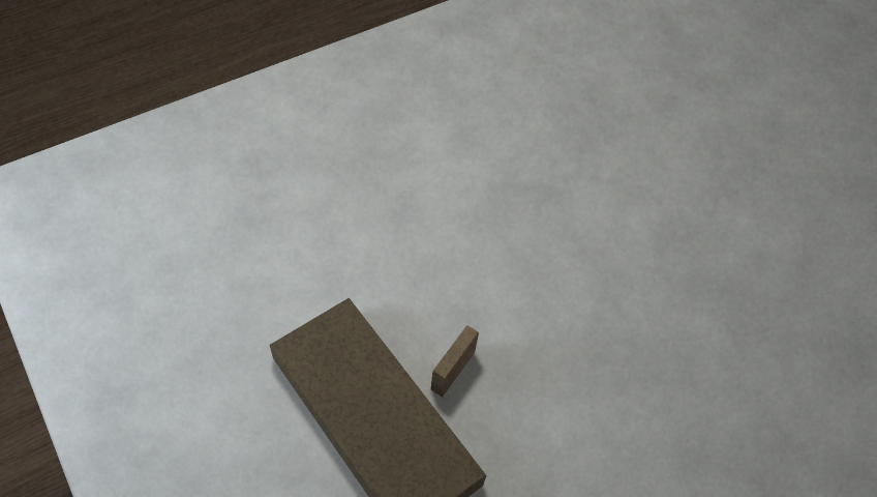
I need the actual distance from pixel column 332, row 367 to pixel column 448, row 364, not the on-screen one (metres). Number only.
0.116
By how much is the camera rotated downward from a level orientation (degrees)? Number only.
57
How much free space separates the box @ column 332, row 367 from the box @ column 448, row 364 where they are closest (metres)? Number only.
0.018
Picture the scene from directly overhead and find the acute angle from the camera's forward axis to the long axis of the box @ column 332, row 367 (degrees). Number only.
41
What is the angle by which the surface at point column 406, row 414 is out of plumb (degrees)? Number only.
90
